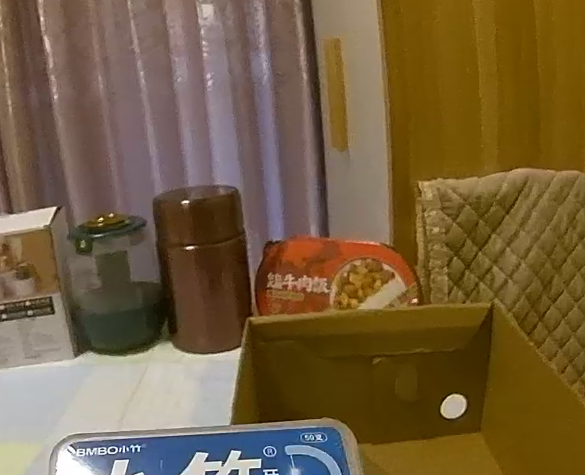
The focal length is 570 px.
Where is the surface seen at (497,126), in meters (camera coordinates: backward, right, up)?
(-0.767, 0.280, 0.163)

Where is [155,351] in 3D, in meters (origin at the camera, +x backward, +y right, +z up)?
(-0.707, -0.170, -0.141)

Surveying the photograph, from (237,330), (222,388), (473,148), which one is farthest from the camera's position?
(473,148)

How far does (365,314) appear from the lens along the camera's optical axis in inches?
18.43

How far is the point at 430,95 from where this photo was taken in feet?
2.47

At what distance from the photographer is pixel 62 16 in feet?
4.75

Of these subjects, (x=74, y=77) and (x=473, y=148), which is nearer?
(x=473, y=148)

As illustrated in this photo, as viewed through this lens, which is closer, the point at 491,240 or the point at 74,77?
the point at 491,240

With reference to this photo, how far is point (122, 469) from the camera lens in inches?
4.71

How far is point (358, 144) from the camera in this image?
1.01 metres

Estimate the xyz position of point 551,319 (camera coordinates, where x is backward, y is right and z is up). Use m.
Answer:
(-0.756, 0.361, -0.095)

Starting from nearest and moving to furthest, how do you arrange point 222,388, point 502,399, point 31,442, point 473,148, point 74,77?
1. point 502,399
2. point 31,442
3. point 222,388
4. point 473,148
5. point 74,77

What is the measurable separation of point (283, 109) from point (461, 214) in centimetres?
92.1

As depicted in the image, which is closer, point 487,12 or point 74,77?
point 487,12

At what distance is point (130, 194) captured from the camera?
1.60 m

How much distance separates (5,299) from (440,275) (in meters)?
0.55

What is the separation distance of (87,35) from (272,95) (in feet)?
1.76

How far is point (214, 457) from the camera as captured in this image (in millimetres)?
125

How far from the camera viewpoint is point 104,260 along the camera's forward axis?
0.68 metres

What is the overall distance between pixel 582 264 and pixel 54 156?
52.13 inches

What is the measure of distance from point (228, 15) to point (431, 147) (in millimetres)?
911

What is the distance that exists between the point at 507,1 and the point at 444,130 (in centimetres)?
21.3

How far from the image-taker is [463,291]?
0.75 metres
